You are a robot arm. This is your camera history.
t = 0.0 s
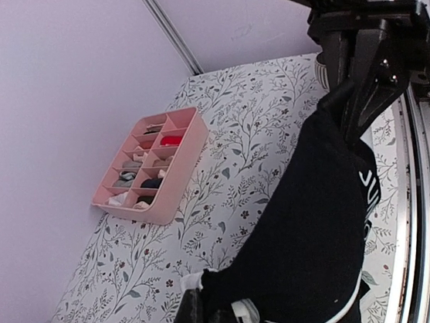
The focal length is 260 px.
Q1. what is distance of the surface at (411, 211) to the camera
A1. About 341 mm.

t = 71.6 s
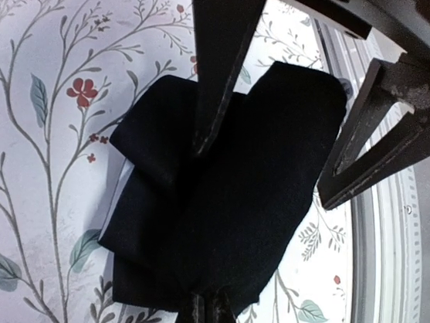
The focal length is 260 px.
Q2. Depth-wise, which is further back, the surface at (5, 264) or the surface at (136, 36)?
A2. The surface at (136, 36).

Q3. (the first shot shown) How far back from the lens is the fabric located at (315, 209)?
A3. About 122 mm.

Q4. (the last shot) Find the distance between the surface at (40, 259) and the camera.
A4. About 85 mm.

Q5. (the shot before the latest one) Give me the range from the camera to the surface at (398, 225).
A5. About 336 mm.

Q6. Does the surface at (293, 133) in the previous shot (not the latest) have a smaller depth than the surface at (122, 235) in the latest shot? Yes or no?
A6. No.

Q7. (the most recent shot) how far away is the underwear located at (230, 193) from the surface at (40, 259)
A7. About 82 mm.

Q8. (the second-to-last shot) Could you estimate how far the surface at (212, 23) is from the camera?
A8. About 833 mm.

